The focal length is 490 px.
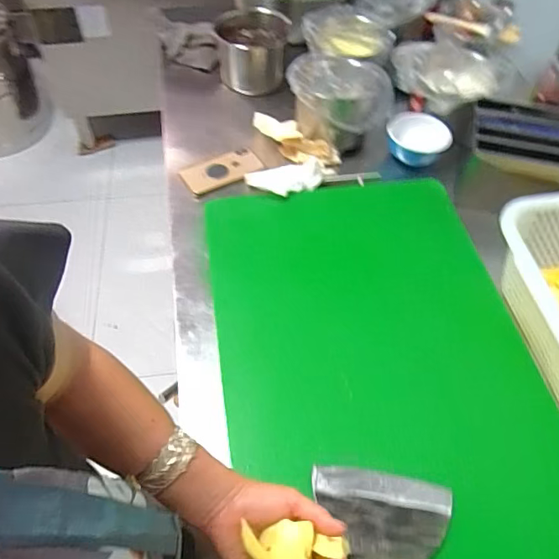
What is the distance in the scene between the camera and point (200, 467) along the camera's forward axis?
0.437m

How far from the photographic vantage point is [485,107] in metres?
0.809

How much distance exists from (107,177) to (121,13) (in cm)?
63.6

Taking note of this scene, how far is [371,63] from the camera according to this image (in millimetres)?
899

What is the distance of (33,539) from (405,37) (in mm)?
1102

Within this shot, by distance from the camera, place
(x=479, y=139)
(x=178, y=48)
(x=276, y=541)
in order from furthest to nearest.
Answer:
(x=178, y=48) > (x=479, y=139) > (x=276, y=541)

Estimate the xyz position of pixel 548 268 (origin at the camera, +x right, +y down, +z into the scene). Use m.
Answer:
(0.393, -0.017, 0.716)

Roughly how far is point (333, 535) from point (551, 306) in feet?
1.208

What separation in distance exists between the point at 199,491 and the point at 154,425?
0.228 feet

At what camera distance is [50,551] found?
21.2 centimetres

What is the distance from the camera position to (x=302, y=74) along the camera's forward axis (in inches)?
34.15

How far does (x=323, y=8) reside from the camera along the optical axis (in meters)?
0.974

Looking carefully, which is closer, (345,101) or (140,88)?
(345,101)

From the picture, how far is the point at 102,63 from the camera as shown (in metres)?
1.645

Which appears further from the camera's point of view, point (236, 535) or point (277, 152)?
point (277, 152)

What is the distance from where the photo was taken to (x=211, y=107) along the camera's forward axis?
170.9 centimetres

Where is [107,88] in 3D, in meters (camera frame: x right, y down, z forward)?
(-0.607, -0.672, 1.726)

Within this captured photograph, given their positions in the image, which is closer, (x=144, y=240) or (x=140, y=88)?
(x=140, y=88)

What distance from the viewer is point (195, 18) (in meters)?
1.095

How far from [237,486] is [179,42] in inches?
37.33

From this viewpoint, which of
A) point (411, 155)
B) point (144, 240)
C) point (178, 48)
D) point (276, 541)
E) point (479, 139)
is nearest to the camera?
point (276, 541)

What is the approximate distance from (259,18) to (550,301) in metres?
0.781

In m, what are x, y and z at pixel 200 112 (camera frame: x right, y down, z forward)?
(-0.278, -0.587, 1.720)
